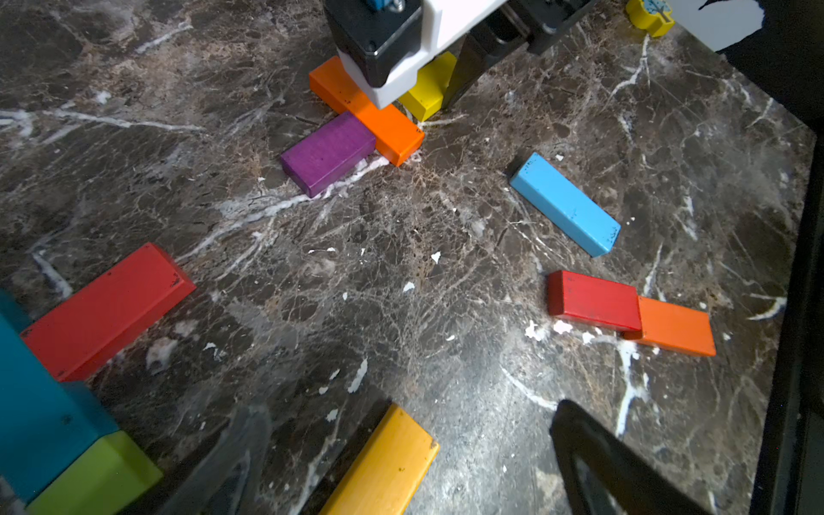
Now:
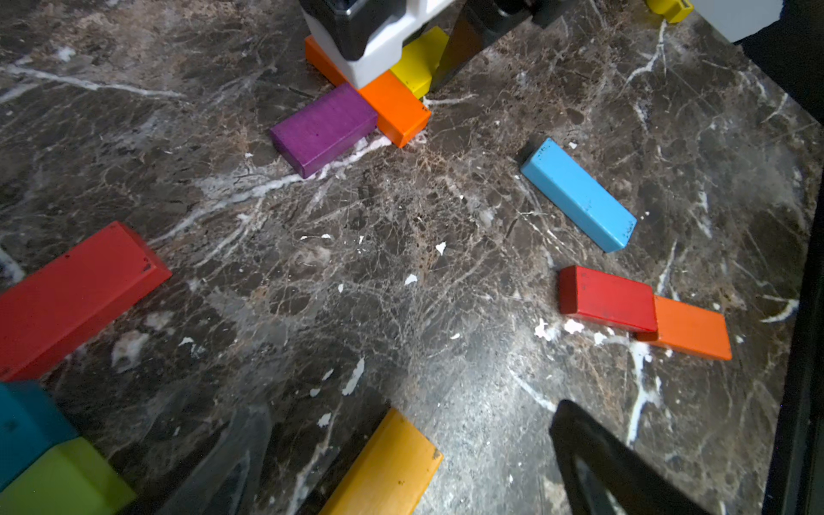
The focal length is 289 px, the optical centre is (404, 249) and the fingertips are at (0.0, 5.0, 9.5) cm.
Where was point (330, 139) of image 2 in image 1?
[333, 162]
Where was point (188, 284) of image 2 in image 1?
[210, 295]
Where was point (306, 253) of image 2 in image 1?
[313, 265]
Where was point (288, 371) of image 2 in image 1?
[299, 371]
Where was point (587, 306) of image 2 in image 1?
[573, 308]
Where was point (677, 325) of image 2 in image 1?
[661, 324]
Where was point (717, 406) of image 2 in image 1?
[704, 400]
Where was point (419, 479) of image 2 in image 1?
[417, 466]
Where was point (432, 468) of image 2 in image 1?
[430, 457]
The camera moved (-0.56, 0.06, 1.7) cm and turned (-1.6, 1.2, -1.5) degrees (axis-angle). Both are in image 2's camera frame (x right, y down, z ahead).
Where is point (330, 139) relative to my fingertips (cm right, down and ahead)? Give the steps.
Same point in image 1: (333, 162)
Lens distortion: small, but non-square pixels can throw off triangulation
Estimated depth ~ 16.9 cm
Right of the camera ~ -4.3 cm
Down from the camera ~ -6.0 cm
From the fingertips = (right, down, depth) - fingertips = (-4.3, -6.0, 16.9) - (0.0, 5.0, 9.5) = (-4.3, -11.0, 7.4) cm
If I closed now, would that point be between the fingertips? no
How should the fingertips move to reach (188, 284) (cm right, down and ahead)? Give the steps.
Same point in image 1: (210, 295)
Lens distortion: small
With the camera's turn undone = (210, 295) rotated by (1.6, -1.2, 1.5) degrees = (201, 282)
Disparity in x = 201 - 188 = 13 px
Pixels from centre = 201 - 404 = -203 px
Depth = (focal length * move right - pixels from centre * move ahead) / disparity = (289 * (-0.56) - (-203) * 1.7) / 13 = (-161.84 - (-345.1)) / 13 = 183.26 / 13 = 14.1 cm
Right of the camera = (x - centre x) * depth / focal length = (188 - 404) * 14.1 / 289 = -10.5 cm
Down from the camera = (y - centre y) * depth / focal length = (284 - 249) * 14.1 / 289 = 1.7 cm
From the fingertips = (right, down, depth) - fingertips = (-10.5, 1.7, 14.1) - (0.0, 5.0, 9.5) = (-10.5, -3.3, 4.6) cm
If I closed now, would that point be between the fingertips? no
